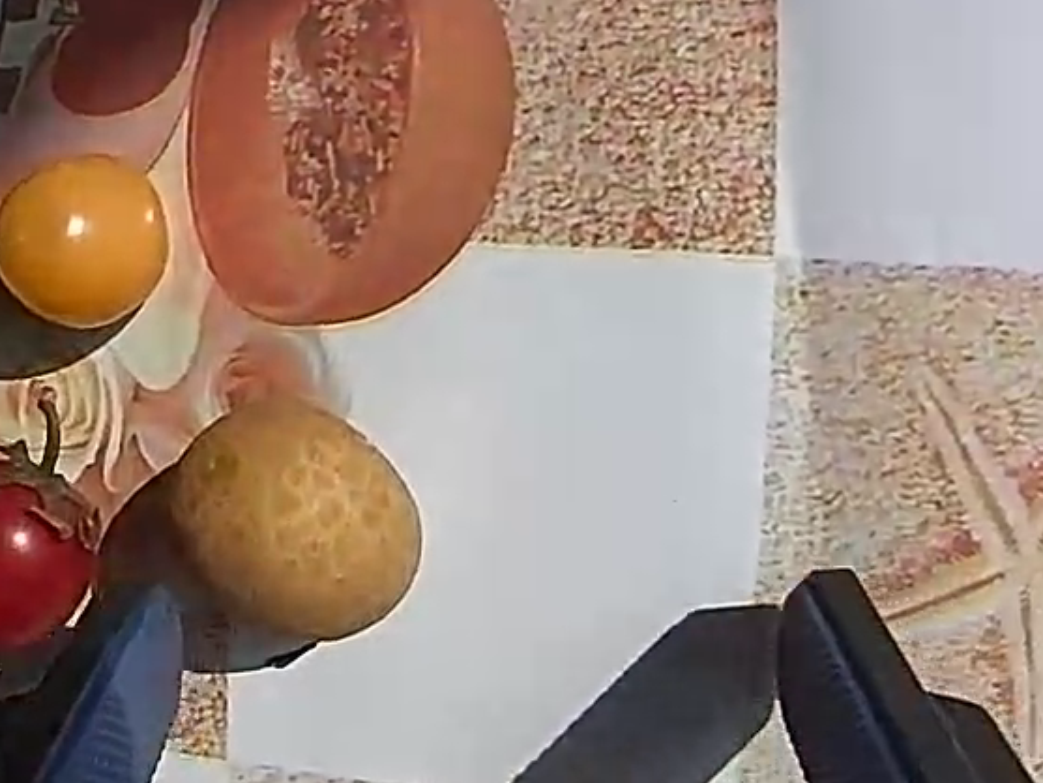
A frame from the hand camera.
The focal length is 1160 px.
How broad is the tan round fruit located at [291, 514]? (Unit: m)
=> 0.023
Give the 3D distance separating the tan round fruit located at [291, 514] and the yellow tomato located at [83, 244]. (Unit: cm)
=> 4.1
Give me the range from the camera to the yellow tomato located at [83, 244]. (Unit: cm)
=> 12.8
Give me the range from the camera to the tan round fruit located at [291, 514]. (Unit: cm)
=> 11.4
